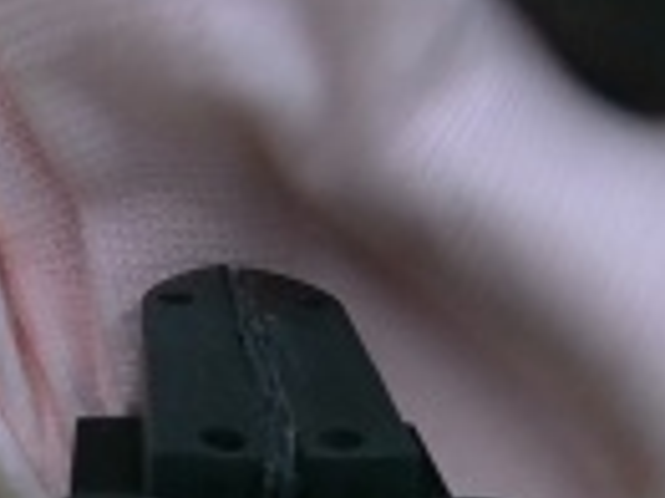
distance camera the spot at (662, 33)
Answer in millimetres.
The depth is 89 millimetres.

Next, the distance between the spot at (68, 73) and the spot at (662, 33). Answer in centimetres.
It's about 4.5 centimetres.

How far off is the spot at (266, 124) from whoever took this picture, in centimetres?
The depth is 8.0 centimetres.

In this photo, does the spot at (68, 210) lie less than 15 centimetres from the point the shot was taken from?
yep

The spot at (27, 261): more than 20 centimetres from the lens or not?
nope

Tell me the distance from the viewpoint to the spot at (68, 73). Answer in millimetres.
I'd say 80 millimetres.

